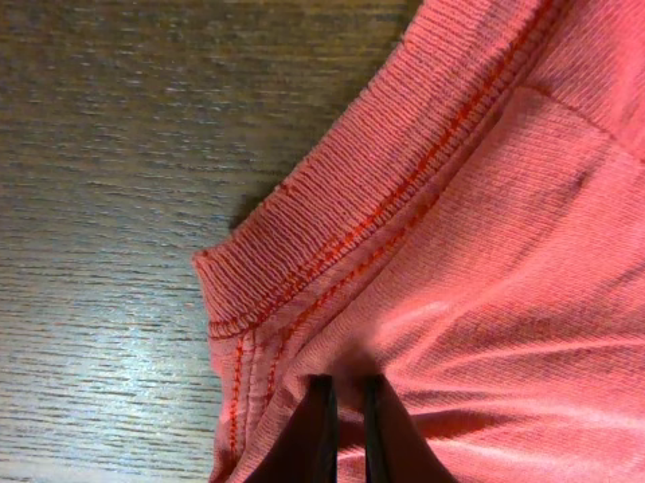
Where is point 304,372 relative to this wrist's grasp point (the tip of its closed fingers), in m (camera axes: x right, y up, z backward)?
(-0.010, 0.005, -0.001)

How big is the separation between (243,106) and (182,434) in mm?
85

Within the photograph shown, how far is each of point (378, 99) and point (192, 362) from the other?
0.238 feet

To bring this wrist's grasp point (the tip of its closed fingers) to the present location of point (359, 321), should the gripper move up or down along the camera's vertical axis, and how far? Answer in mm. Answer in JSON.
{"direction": "up", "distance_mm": 17}

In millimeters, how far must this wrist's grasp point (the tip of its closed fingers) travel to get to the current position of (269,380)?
19

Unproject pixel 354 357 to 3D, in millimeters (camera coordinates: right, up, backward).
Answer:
(7, -25, -93)

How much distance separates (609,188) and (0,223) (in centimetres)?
12.3

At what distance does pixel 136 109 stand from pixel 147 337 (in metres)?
0.05

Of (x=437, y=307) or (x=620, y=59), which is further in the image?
(x=437, y=307)

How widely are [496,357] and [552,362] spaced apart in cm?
1.2

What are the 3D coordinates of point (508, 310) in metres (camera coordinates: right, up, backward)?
(0.037, -0.014, -0.085)

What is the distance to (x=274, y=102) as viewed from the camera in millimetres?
78

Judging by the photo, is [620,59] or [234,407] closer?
[620,59]

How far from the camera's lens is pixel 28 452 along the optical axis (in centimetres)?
12.7

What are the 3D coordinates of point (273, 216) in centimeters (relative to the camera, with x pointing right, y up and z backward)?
(-0.9, 0.5, -8.6)

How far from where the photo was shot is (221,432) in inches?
4.30

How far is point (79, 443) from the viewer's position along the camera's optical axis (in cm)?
12.2

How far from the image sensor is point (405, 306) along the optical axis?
8.6 cm

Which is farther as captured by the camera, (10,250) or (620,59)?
(10,250)

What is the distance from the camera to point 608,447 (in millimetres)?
95

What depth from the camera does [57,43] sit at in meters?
0.08

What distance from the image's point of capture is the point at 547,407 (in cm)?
9.1

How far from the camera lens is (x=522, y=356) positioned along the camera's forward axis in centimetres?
8.7

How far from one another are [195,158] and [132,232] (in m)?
0.02

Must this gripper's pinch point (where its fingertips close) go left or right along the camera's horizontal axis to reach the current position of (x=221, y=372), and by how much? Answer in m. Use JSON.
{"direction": "left", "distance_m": 0.029}
